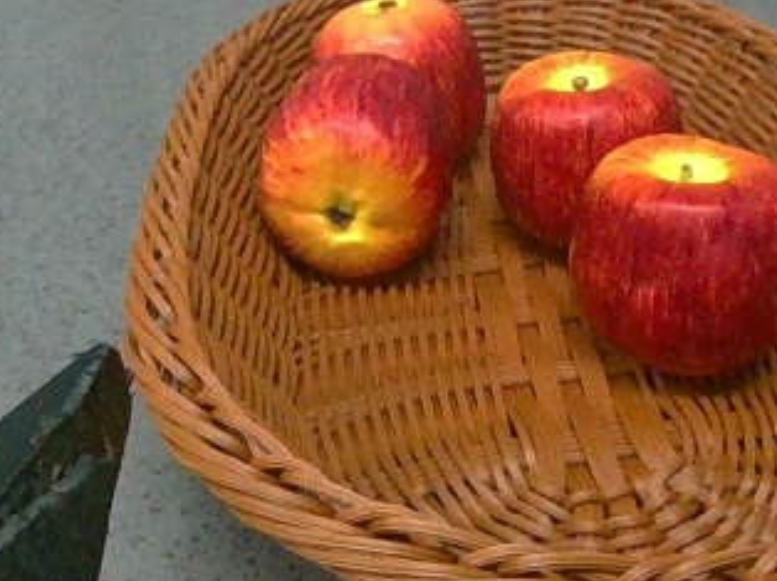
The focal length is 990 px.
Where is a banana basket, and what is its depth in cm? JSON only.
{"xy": [595, 527], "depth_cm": 25.6}
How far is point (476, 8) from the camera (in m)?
0.460
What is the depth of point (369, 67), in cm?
33.4
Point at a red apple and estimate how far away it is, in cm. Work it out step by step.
Position in the image: (689, 248)
Edge pixels: (658, 367), (719, 145)
Span in pixels = sqrt((719 - 658)**2 + (367 - 145)**2) = 230 px
True span ~ 6.8 cm
Depth = focal length * true span / span in pixels = 990 * 6.8 / 230 = 29.3 cm
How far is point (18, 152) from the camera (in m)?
0.440
